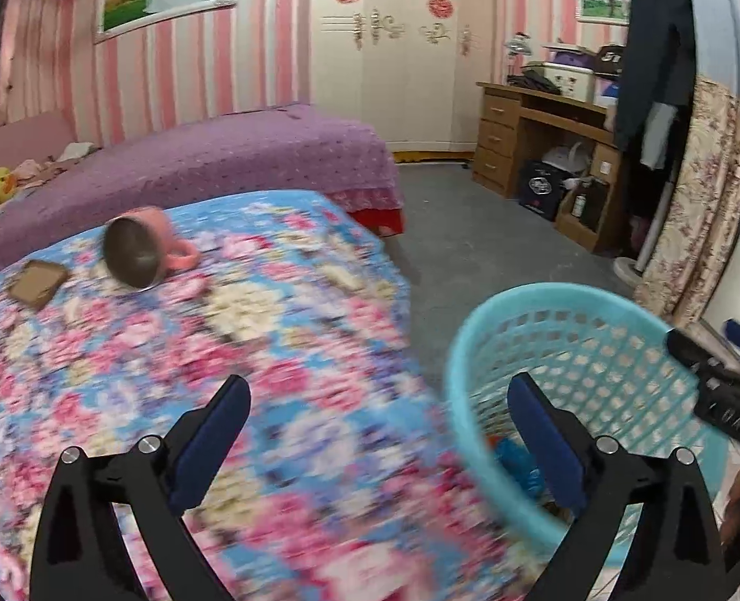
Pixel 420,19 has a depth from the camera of 5.6 feet.
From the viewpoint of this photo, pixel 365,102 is 6.7 feet away.
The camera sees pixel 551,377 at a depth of 1.0 feet.
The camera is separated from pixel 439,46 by 6.2 feet.
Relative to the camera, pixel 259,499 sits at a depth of 0.4 feet.
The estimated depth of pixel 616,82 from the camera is 3.5 feet.
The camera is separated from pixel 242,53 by 6.4 feet.
